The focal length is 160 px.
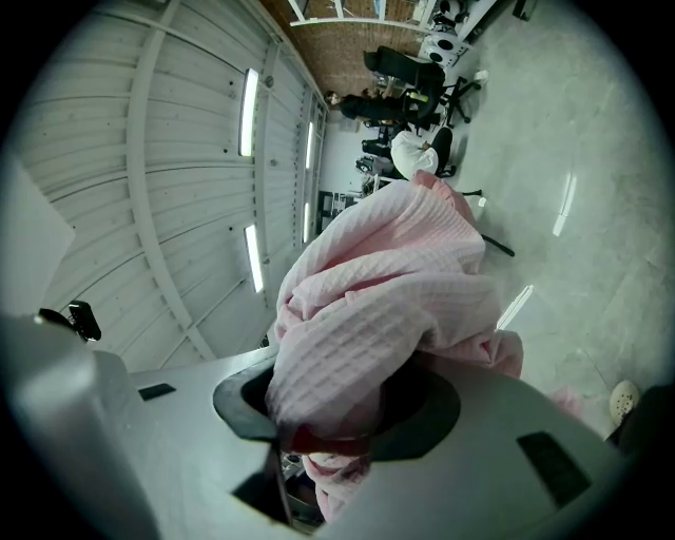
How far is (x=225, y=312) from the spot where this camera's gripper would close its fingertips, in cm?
315.2

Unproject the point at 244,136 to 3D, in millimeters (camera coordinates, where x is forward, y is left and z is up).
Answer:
(1517, 1184, 1663)

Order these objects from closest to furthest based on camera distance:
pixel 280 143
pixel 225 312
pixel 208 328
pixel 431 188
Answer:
pixel 431 188
pixel 208 328
pixel 225 312
pixel 280 143

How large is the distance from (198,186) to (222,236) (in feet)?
2.74

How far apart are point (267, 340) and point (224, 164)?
5201mm

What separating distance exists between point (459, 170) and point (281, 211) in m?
3.81

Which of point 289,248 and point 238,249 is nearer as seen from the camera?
point 238,249

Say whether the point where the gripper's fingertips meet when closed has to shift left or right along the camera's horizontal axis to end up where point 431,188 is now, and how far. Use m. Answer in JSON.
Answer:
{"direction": "right", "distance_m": 0.679}

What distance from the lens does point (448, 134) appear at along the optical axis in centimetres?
109.7

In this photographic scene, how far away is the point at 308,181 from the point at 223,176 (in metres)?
3.31

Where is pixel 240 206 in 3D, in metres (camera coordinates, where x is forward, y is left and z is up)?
(2.398, 1.650, 1.048)

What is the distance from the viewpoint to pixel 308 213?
15.014 ft

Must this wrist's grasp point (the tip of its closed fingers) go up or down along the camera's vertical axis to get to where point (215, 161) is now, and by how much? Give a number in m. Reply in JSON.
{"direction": "up", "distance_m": 1.480}

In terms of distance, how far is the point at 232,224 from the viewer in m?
2.30

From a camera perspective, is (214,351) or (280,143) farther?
(280,143)

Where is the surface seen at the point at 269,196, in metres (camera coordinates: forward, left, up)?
(3.216, 1.504, 1.567)

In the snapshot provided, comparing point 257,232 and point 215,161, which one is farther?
point 257,232

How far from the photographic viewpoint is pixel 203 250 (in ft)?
5.95

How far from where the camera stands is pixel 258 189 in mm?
2613

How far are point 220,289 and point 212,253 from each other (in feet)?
2.09

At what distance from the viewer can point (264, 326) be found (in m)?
3.81

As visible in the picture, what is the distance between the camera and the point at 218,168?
5.597 feet

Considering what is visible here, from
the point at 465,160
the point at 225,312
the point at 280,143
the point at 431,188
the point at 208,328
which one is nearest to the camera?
the point at 431,188

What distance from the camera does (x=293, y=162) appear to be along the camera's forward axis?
12.638 feet

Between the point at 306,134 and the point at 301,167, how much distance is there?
93.0 cm

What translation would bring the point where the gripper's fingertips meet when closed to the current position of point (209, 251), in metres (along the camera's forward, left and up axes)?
(1.827, 1.834, 0.280)

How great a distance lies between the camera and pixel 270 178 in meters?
3.05
